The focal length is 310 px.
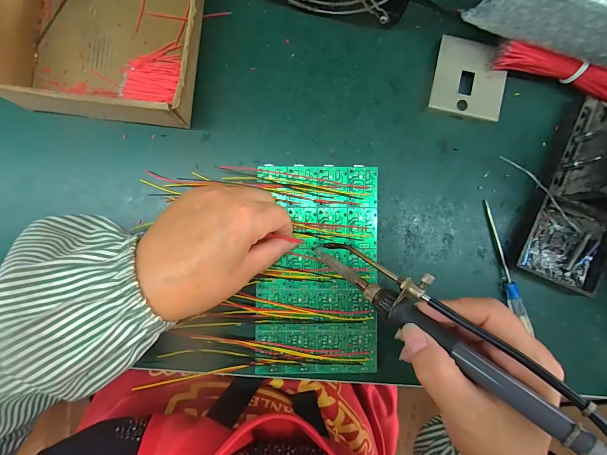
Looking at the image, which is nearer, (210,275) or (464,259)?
(210,275)

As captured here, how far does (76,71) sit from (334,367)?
33.9cm

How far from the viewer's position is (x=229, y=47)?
0.275 metres

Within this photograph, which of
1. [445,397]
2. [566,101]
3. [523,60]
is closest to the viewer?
[445,397]

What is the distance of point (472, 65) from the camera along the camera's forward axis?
0.884ft

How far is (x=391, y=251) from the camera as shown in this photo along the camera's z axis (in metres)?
0.276

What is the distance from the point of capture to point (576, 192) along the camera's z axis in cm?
25.0

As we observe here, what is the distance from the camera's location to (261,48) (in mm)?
274

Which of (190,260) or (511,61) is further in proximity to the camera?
(511,61)

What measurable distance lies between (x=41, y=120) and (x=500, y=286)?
433mm

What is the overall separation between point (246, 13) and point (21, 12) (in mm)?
181

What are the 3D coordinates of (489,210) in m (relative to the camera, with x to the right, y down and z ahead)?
(0.168, -0.016, 0.277)

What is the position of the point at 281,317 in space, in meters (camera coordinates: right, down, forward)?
(-0.018, 0.076, 0.259)

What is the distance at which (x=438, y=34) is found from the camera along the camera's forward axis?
27.6 cm

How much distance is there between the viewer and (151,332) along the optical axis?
17.5 cm

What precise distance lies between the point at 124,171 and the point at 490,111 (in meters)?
0.328

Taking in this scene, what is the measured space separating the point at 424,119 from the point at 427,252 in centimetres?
12.0

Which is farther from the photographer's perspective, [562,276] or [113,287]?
[562,276]

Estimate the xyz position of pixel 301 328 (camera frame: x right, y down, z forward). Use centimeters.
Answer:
(-0.2, 8.5, 25.9)

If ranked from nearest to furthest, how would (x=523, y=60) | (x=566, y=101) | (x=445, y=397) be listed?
(x=445, y=397) → (x=523, y=60) → (x=566, y=101)

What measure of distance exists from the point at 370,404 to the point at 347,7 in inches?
16.58

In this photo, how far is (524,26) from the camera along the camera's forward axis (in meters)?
0.235

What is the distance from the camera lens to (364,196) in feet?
0.859
